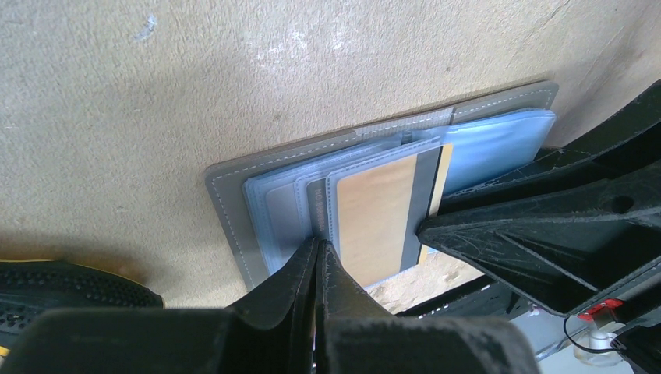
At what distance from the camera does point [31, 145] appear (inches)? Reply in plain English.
The estimated depth of point [31, 145] from the camera is 3.5 in.
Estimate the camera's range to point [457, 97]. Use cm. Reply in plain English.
From the lens, point [457, 97] is about 14.0 cm away.
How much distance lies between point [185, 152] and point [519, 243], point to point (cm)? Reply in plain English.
Point [519, 243] lies at a distance from point [185, 152] of about 14.5 cm.
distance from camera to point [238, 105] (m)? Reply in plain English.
From where the picture was taken, point [238, 105] is about 0.105 m away.
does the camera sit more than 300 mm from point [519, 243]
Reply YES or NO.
NO
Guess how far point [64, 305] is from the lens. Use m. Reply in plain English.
The estimated depth of point [64, 305] from the camera is 0.100 m.
